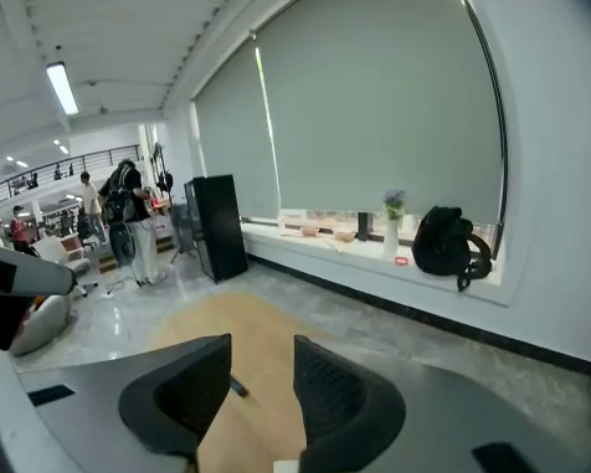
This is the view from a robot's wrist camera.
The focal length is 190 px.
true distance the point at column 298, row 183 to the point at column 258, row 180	0.57 m
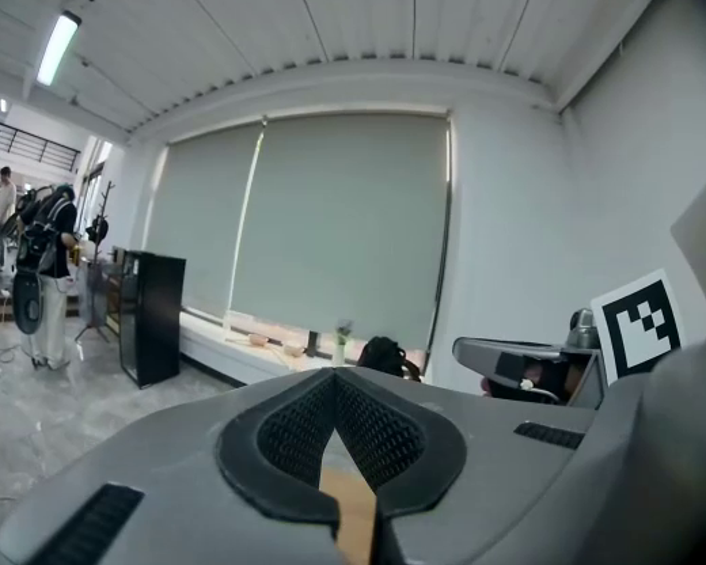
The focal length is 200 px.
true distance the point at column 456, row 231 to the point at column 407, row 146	0.79 m
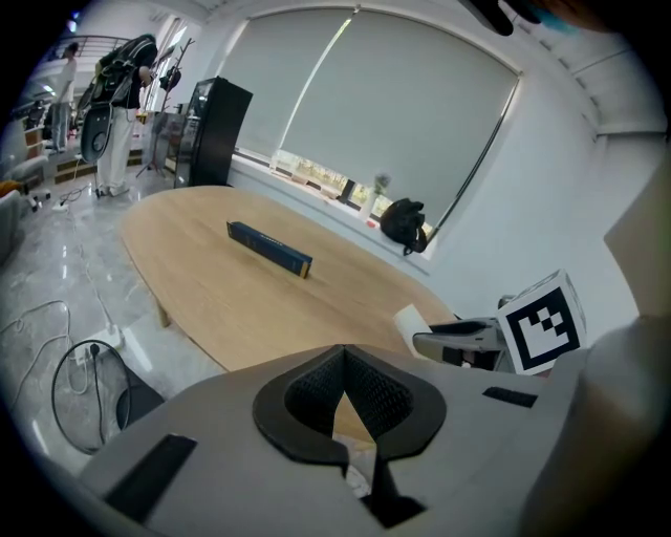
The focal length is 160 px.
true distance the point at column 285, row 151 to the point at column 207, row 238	1.58 m
